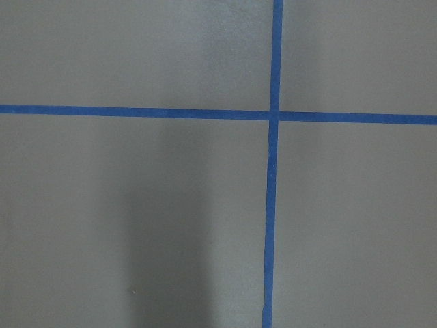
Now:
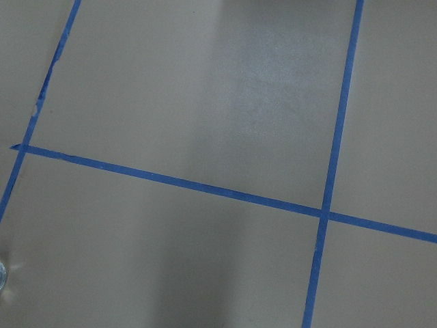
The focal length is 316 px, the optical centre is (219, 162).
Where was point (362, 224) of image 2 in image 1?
[317, 118]
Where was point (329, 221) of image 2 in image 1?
[279, 121]
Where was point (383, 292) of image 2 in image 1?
[346, 187]
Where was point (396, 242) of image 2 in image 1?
[355, 131]
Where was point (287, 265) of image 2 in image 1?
[241, 178]
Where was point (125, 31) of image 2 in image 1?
out of view
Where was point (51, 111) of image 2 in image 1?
out of view
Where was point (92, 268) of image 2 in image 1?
[33, 222]
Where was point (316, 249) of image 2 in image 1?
[270, 155]
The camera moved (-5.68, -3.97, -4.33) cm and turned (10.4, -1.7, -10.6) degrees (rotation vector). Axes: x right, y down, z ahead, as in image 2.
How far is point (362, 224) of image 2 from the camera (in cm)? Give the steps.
In image 1: (317, 118)
Lens distortion: small
Corrected for the turn = (317, 118) rotated by (-10.4, 1.7, 10.6) degrees = (328, 195)
Shift in x = 328 - 362 = -34 px
Pixels from centre = 328 - 219 = 109 px
Depth = (focal length * move right - pixels from centre * move ahead) / shift = (316 * (-5.68) - 109 * (-4.33)) / (-34) = (-1794.88 - (-471.97)) / (-34) = -1322.91 / (-34) = 38.9 cm
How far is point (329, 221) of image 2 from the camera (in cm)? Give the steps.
In image 1: (279, 121)
Lens distortion: small
Corrected for the turn = (279, 121) rotated by (-10.4, 1.7, 10.6) degrees = (290, 191)
Shift in x = 290 - 329 = -39 px
Pixels from centre = 290 - 219 = 71 px
Depth = (focal length * move right - pixels from centre * move ahead) / shift = (316 * (-5.68) - 71 * (-4.33)) / (-39) = (-1794.88 - (-307.43)) / (-39) = -1487.45 / (-39) = 38.1 cm
